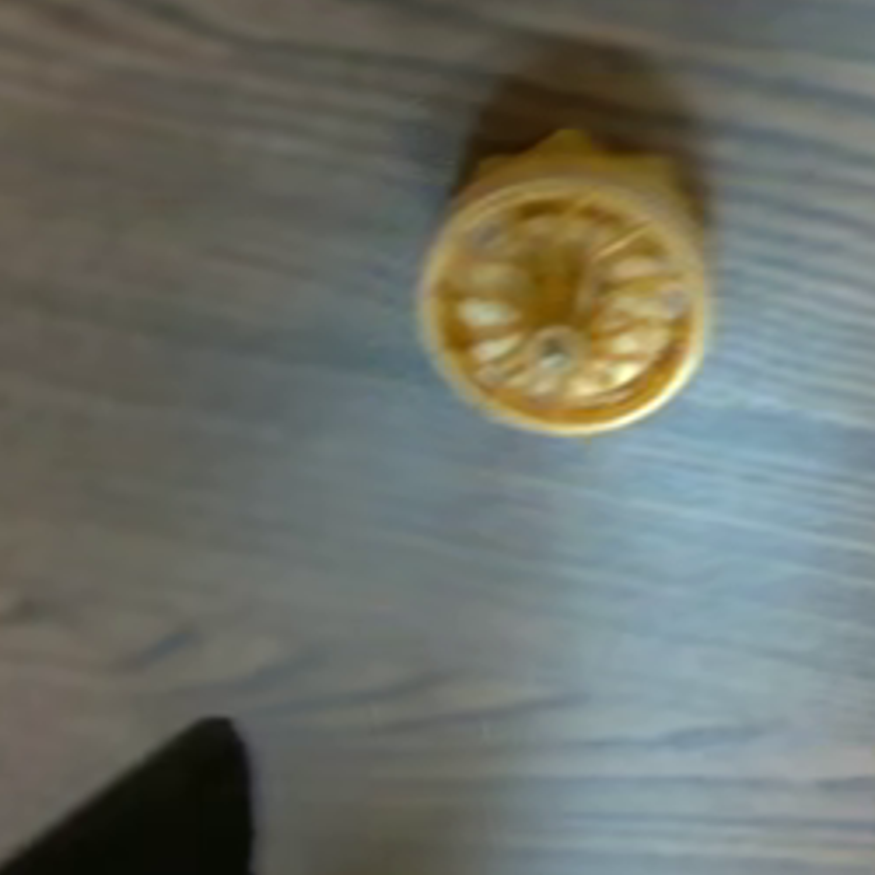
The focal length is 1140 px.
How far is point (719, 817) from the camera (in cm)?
30.1
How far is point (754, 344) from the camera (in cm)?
22.4
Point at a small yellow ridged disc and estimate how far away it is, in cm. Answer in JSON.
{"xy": [565, 278], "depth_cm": 19.2}
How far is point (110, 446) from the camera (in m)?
0.251
